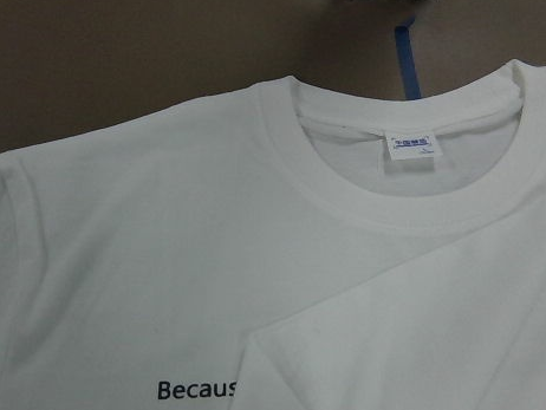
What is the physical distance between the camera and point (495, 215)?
308mm

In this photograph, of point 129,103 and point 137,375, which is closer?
point 137,375

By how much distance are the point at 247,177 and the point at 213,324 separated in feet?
0.301

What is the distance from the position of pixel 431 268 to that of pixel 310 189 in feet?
0.269

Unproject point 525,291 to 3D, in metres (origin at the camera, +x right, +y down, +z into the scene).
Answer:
(0.132, 0.045, 0.282)

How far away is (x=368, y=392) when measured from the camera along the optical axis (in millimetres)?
257

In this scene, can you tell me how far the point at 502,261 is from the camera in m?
0.291

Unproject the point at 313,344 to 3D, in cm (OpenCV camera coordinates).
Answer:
(2.0, 7.0, 27.0)

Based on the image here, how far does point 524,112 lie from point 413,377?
18.8 cm

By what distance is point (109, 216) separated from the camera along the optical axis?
0.312 metres

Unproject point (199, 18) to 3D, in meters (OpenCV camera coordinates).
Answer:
(-0.053, -0.135, 0.400)

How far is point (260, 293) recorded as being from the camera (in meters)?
0.286

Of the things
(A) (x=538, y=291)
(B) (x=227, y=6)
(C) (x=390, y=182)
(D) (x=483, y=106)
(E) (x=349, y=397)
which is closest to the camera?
(E) (x=349, y=397)

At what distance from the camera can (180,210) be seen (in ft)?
1.031

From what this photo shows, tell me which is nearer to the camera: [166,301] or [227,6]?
[166,301]

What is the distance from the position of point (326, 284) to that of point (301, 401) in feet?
0.203

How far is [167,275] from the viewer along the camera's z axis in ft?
0.961

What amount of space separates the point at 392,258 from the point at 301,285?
0.171 feet

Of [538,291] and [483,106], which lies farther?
[483,106]

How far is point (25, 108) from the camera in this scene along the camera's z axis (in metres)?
0.358

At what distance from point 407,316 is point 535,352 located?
64 millimetres

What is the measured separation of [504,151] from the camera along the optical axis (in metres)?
0.332

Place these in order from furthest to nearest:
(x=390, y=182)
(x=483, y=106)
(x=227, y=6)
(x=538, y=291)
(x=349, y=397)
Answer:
(x=227, y=6) > (x=483, y=106) > (x=390, y=182) > (x=538, y=291) > (x=349, y=397)
